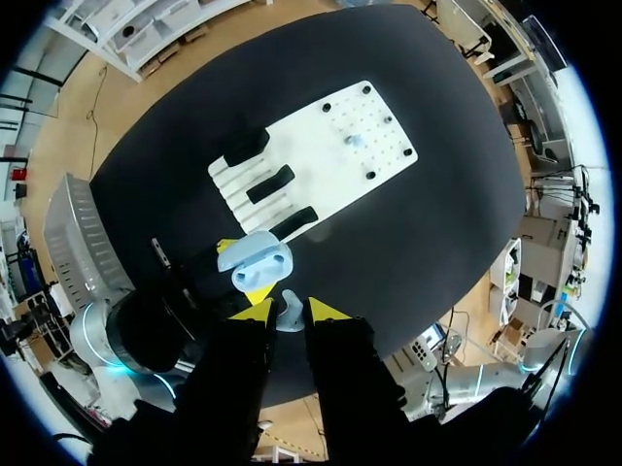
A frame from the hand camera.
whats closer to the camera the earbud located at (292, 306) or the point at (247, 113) the earbud located at (292, 306)
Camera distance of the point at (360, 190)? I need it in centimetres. 28.7 centimetres
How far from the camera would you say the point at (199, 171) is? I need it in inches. 11.0 inches
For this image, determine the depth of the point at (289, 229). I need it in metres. 0.268 metres
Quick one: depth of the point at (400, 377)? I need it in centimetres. 41.0 centimetres
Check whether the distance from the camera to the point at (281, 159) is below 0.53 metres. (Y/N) Y
